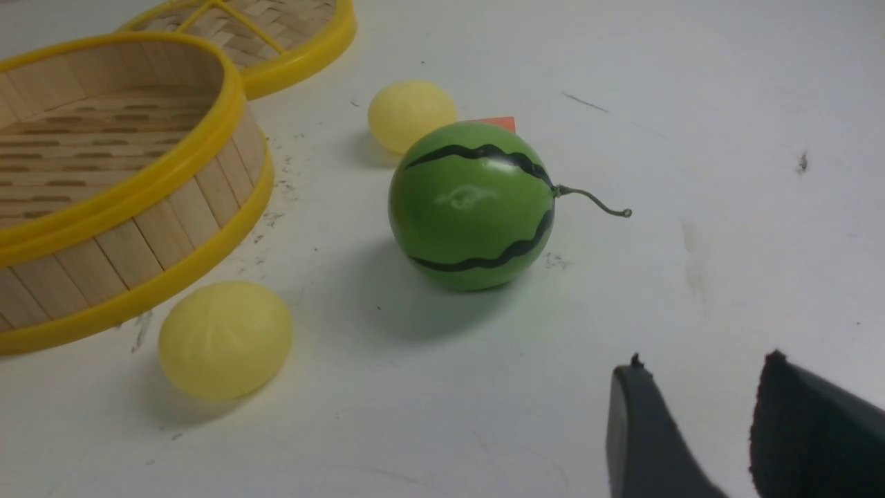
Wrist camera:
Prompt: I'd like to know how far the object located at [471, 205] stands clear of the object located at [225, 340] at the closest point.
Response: 6 centimetres

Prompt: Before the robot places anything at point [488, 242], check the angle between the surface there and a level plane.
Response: 80 degrees

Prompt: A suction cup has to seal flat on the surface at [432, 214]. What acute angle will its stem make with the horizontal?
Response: 32 degrees

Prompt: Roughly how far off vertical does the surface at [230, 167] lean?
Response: 4 degrees

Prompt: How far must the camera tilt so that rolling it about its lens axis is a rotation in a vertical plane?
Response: 42 degrees

